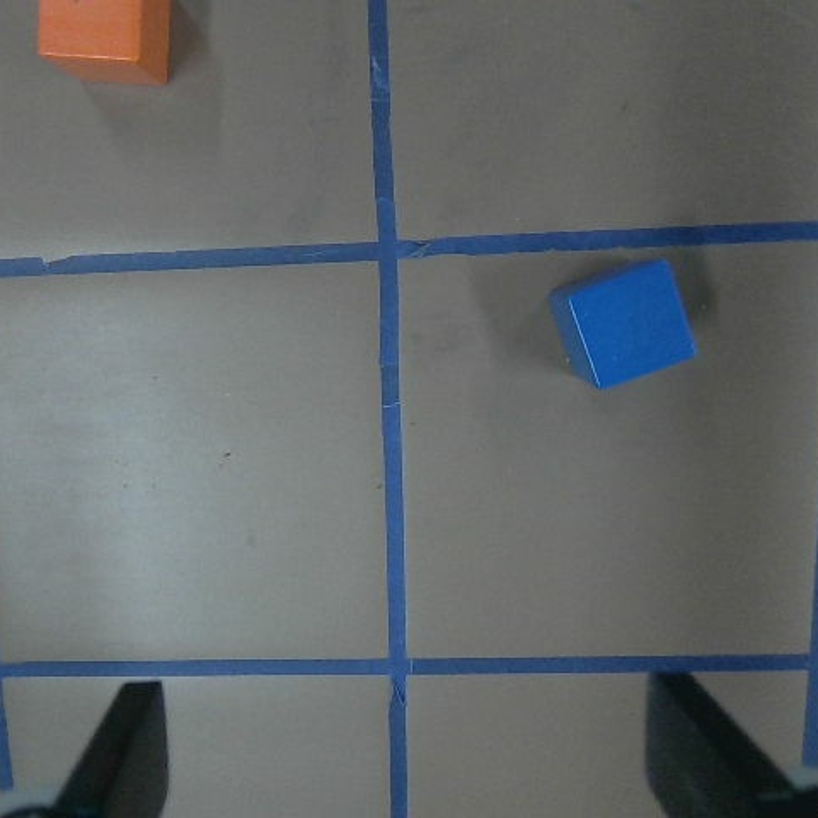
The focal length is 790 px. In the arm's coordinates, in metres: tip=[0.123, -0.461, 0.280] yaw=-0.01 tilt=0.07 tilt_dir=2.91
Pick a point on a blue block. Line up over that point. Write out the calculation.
Blue block: pixel (621, 319)
Where the gripper would land: (399, 462)
Gap right in the picture ≈ 0.105 m
Gap up in the picture ≈ 0.076 m
Picture right, in the arm's axes = (cos(yaw), sin(yaw)) = (cos(-0.01), sin(-0.01)) = (1.000, -0.010)
Picture up, in the arm's axes = (-sin(yaw), cos(yaw)) = (0.010, 1.000)
Move = gap right × picture right + gap up × picture up = 0.105 × (1.000, -0.010) + 0.076 × (0.010, 1.000) = (0.106, 0.075) m
New position = tip + move = (0.123, -0.461) + (0.106, 0.075) = (0.229, -0.386) m
Length of the move = √(0.106² + 0.075²) = 0.130 m
Lined up already (within 0.02 m)? 0.130 ≥ 0.02, so no
